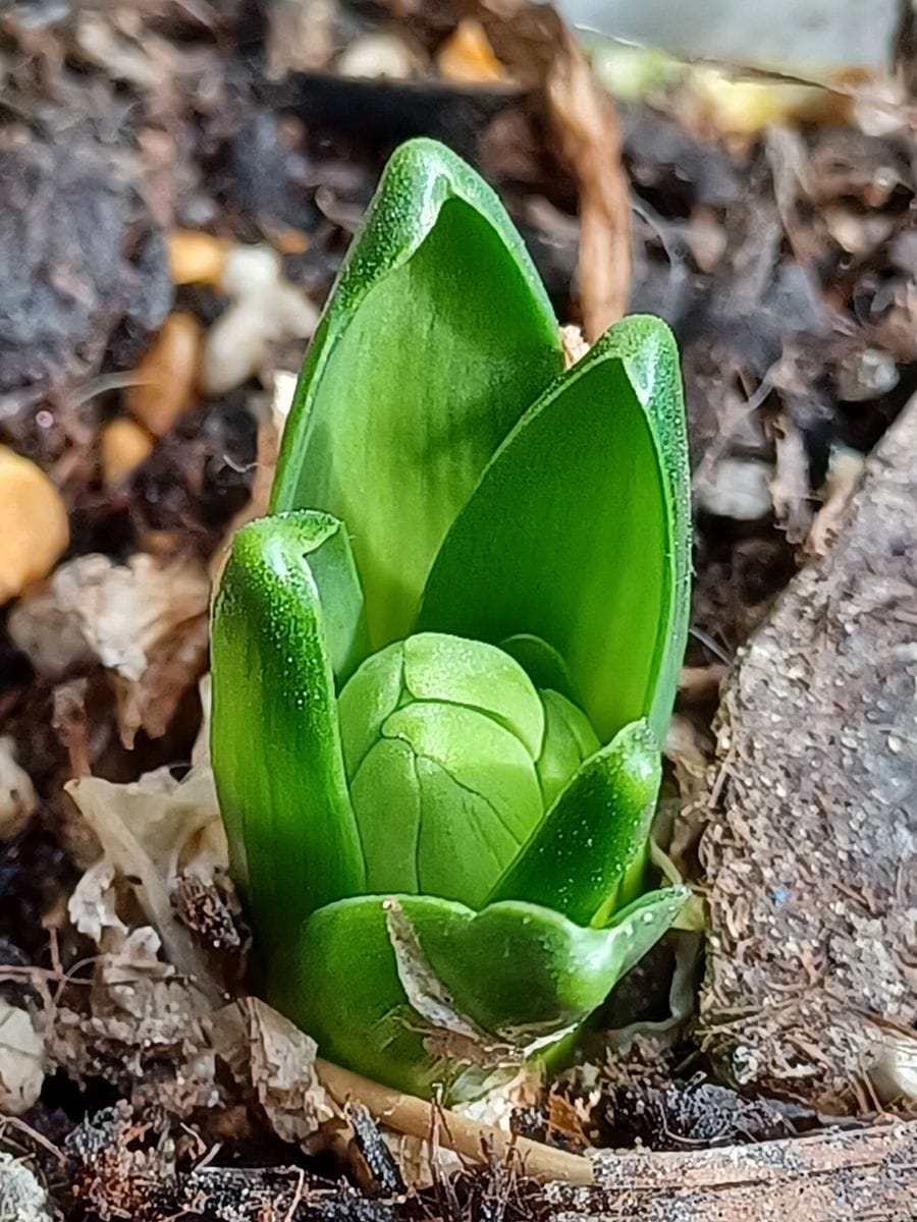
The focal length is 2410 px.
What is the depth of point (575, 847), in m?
0.13
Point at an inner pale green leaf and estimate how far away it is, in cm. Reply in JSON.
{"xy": [585, 533], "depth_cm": 15.2}
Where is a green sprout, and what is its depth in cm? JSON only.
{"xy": [453, 654], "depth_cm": 14.9}
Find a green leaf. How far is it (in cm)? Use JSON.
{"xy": [415, 374], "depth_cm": 15.6}
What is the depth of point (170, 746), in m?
0.19
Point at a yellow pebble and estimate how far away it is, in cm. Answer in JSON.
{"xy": [166, 375], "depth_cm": 21.4}
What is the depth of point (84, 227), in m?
0.21
